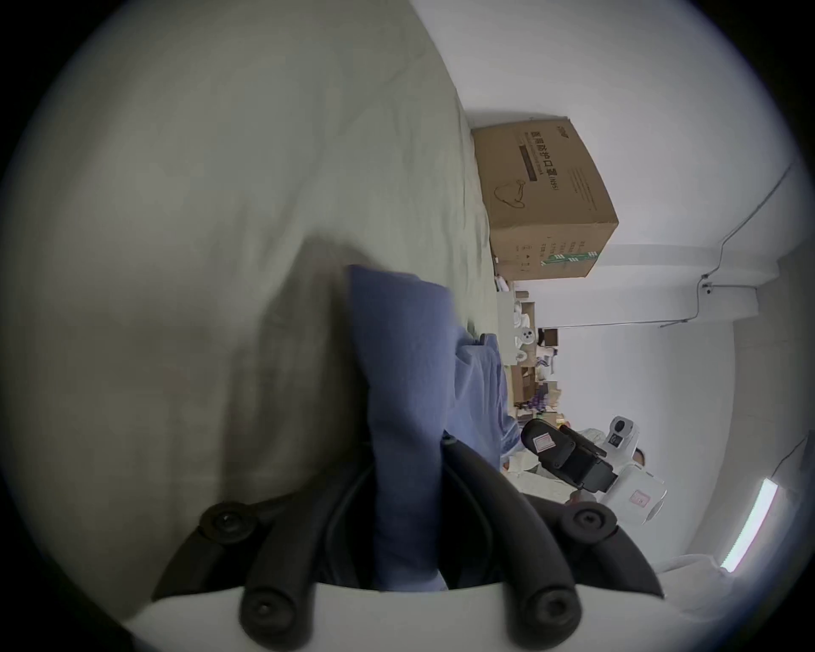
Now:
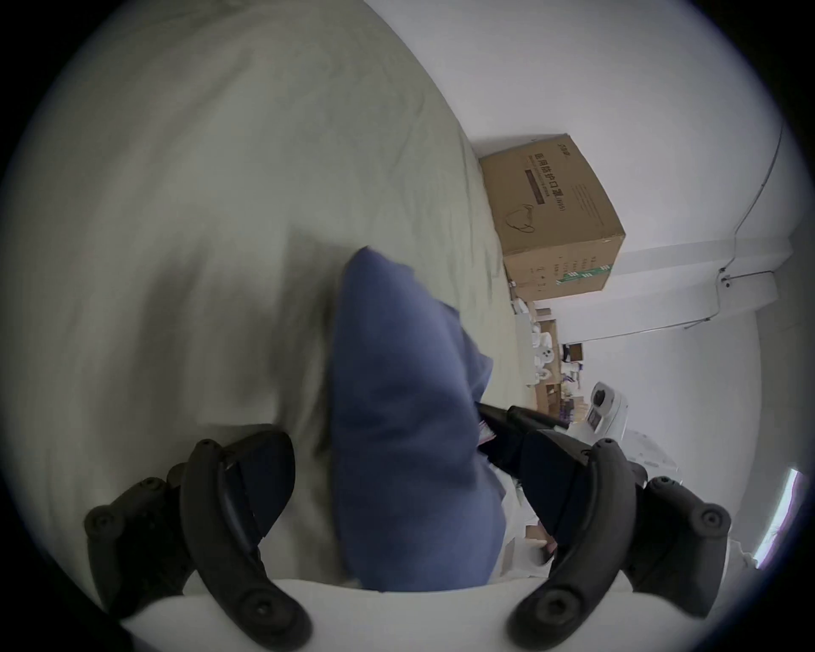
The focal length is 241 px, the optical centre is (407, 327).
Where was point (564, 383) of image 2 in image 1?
[538, 367]
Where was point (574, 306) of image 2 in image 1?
[554, 291]
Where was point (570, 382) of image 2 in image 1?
[544, 366]
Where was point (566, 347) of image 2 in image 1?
[541, 331]
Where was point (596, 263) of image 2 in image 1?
[584, 248]
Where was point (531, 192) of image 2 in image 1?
[524, 168]
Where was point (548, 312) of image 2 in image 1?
[525, 295]
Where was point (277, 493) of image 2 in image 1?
on the gripper
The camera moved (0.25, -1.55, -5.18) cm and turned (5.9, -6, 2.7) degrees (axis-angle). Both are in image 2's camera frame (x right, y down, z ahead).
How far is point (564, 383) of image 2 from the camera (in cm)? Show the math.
Same point in image 1: (538, 367)
Lens distortion: too large to triangulate
Depth ~ 250.1 cm
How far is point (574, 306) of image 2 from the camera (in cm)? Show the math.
Same point in image 1: (554, 291)
Lens distortion: too large to triangulate
Depth ~ 257.1 cm
